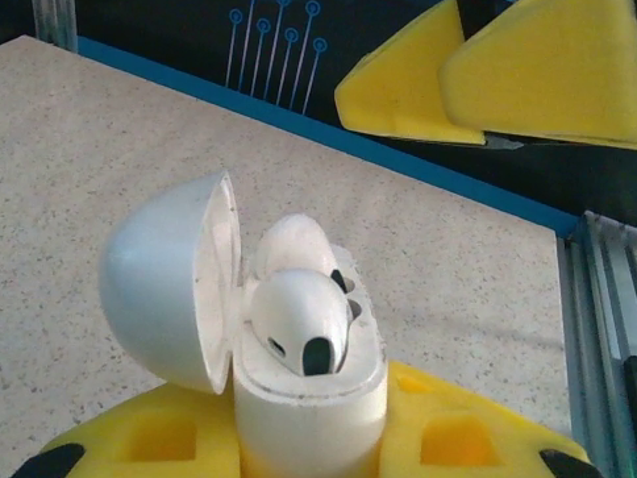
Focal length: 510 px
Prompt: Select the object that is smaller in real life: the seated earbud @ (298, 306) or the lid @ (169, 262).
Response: The seated earbud

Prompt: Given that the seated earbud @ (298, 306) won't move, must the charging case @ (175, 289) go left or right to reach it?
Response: Right

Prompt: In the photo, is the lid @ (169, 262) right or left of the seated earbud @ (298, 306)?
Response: Left

